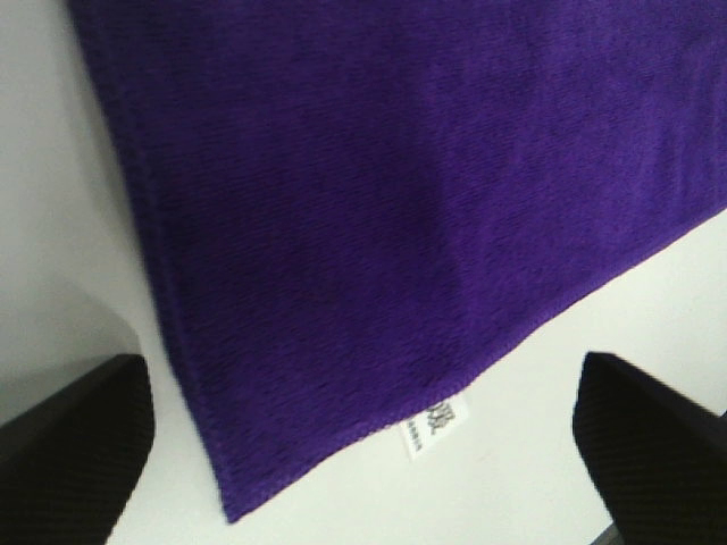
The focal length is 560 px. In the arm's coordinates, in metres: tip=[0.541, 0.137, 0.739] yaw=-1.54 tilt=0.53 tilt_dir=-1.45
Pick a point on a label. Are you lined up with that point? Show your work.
Label: pixel (432, 427)
Going straight down, the gripper lands at: (313, 349)
Error right in the picture: about 0.039 m
Error up in the picture: about -0.035 m
Picture right, in the arm's axes = (cos(yaw), sin(yaw)) = (cos(-1.54), sin(-1.54)) = (0.031, -1.000)
Picture up, in the arm's axes = (-sin(yaw), cos(yaw)) = (1.000, 0.031)
Move = error right * picture right + error up * picture up = 0.039 * (0.031, -1.000) + (-0.035) * (1.000, 0.031) = (-0.034, -0.040) m
Target = tip + move = (0.541, 0.137) + (-0.034, -0.040) = (0.507, 0.097) m
Length of the move = sqrt((-0.034)^2 + (-0.040)^2) = 0.052 m
Lined up (within 0.02 m)? 0.052 >= 0.02, so no
